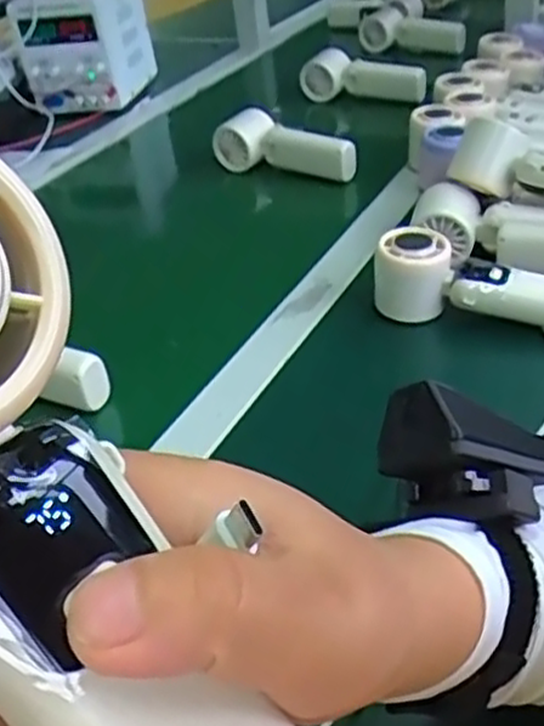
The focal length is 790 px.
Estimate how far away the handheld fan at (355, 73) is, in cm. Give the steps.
Edge pixels: (298, 75), (426, 76)
Real size ≈ 17.9 cm
Size in the image = sqrt((426 - 298)^2 + (76 - 75)^2) = 128 px
Distance = focal length * real size / size in the image = 790 * 17.9 / 128 = 110.5 cm
